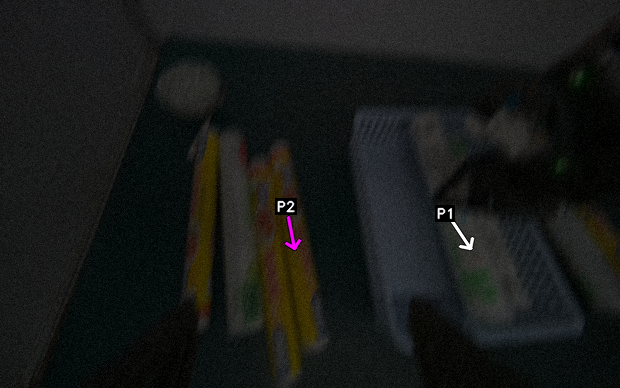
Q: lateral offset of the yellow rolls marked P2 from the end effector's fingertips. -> 1.9cm to the left
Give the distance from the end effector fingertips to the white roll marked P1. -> Roughly 31.8cm
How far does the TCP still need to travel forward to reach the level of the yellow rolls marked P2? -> Roughly 18.9cm
